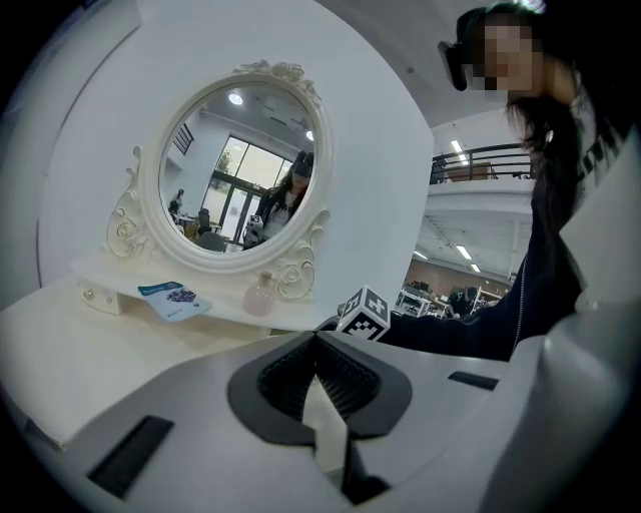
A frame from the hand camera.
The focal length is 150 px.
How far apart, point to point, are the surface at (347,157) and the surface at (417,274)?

616.8 cm

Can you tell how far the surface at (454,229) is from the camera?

288.1 cm

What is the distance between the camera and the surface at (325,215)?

46.7 cm

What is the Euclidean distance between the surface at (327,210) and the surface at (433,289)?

612.6 cm

